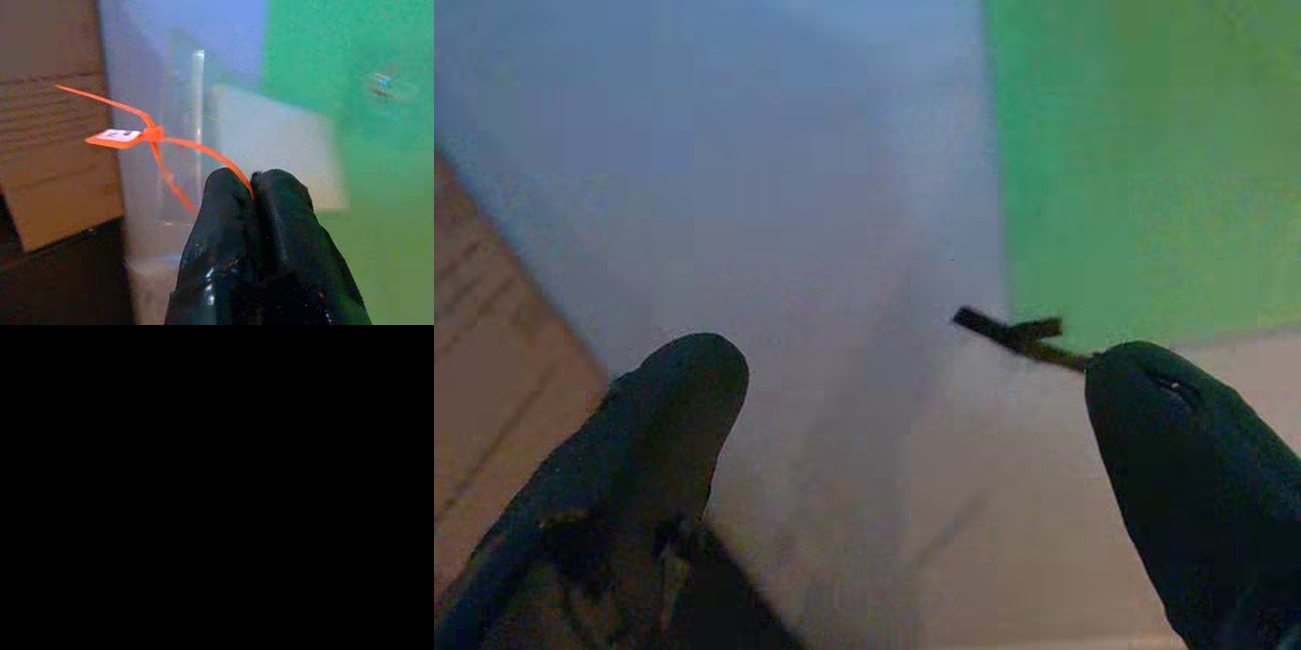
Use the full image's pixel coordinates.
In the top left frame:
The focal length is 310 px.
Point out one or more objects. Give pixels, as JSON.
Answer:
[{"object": "small tag", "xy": [148, 140]}]

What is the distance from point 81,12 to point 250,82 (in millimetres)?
318

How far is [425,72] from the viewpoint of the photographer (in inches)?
5.99

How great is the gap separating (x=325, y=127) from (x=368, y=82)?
0.04 m

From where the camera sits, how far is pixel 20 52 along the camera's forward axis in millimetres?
404

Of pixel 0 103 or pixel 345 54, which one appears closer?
pixel 345 54

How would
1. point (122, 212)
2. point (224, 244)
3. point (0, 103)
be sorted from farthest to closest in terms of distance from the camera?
1. point (122, 212)
2. point (0, 103)
3. point (224, 244)

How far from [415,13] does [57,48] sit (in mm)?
430

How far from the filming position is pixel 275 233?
2.62 inches

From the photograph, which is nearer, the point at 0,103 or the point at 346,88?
the point at 346,88

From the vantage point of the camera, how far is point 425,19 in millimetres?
146

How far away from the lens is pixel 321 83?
0.20 meters

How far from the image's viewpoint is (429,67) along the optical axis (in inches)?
5.91

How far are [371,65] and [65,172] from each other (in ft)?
1.49

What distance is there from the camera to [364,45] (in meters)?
0.17

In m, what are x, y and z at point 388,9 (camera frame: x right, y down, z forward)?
(0.090, -0.080, 0.157)

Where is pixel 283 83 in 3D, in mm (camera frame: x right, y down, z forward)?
(49, -58, 223)

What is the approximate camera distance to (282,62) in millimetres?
219
